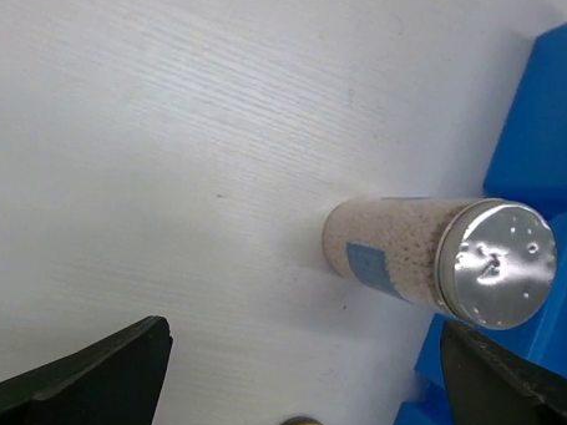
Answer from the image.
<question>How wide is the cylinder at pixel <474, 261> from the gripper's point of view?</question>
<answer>51 mm</answer>
